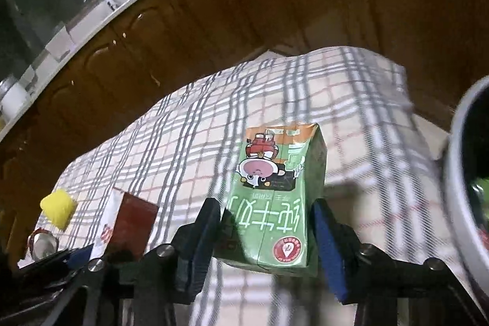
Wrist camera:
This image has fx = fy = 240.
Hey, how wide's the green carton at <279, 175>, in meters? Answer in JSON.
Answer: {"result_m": 0.04}
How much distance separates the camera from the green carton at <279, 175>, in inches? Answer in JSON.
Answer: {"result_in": 5}
